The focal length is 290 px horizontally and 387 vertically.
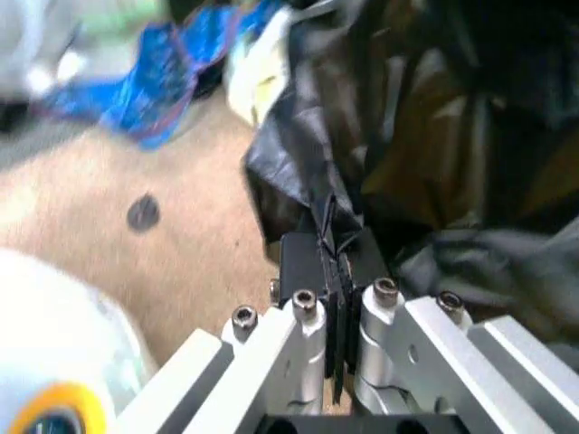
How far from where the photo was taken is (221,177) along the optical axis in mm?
628

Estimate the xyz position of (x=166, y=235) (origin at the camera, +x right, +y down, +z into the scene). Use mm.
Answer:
(-236, 25, 571)

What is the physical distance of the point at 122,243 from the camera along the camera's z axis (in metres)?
0.563

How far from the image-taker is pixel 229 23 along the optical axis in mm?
604

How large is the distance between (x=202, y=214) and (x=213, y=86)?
0.828 feet

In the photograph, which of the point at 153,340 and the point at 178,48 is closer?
the point at 153,340

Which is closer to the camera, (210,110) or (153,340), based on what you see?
(153,340)

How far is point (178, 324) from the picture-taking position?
20.06 inches

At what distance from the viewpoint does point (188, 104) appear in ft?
2.125

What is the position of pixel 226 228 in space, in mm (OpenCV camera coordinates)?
(-121, 14, 585)

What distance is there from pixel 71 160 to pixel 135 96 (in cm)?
17.6

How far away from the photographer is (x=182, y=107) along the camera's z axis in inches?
24.86

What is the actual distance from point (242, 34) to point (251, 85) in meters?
0.080

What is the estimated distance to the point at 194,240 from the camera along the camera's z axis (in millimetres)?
571

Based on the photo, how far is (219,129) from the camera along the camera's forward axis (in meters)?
0.673

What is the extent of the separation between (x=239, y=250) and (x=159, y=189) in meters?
0.199

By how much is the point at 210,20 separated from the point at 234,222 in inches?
12.94

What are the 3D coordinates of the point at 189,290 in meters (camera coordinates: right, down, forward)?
(-0.178, 0.099, 0.533)

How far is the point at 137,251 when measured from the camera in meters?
0.559

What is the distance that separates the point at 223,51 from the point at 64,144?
1.248 ft
